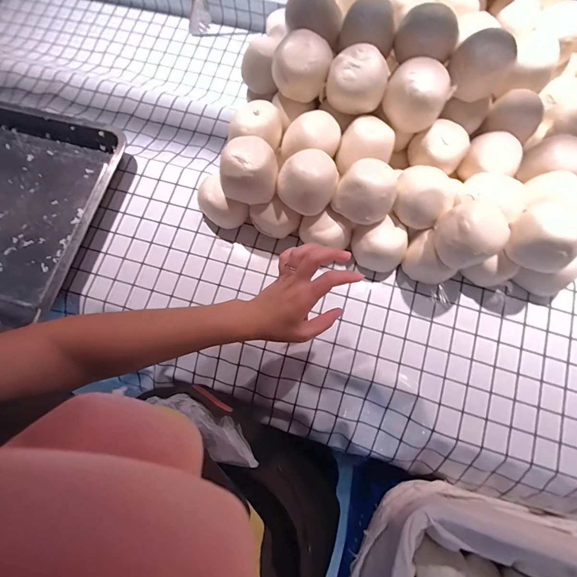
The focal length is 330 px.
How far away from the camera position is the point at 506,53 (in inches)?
18.58

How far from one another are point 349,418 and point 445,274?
27.8 centimetres

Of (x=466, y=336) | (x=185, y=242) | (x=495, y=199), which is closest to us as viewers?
(x=495, y=199)

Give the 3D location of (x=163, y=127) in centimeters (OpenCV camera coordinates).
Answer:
(-27.2, -35.2, 73.1)

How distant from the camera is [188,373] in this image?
0.595m

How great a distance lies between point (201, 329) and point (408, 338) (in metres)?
0.330

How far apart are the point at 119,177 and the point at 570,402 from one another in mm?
867

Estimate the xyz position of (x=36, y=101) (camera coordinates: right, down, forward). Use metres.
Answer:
(-0.599, -0.444, 0.794)

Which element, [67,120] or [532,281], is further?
[67,120]

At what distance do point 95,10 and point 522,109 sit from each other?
102.9 centimetres

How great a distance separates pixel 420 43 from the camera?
486 mm

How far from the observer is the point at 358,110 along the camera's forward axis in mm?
530

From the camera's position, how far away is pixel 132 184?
0.652m

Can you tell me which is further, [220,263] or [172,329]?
[220,263]

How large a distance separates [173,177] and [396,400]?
22.33 inches

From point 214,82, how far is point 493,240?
28.67 inches

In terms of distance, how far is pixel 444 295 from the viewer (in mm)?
555

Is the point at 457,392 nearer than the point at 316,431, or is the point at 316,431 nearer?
the point at 457,392

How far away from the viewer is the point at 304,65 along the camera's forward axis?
49.2 cm

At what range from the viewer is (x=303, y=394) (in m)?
0.557

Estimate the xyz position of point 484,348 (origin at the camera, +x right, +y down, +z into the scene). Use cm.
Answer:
(31.0, 9.6, 53.0)

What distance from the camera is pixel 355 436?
559 millimetres

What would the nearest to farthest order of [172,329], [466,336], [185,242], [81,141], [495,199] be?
[172,329]
[495,199]
[466,336]
[185,242]
[81,141]
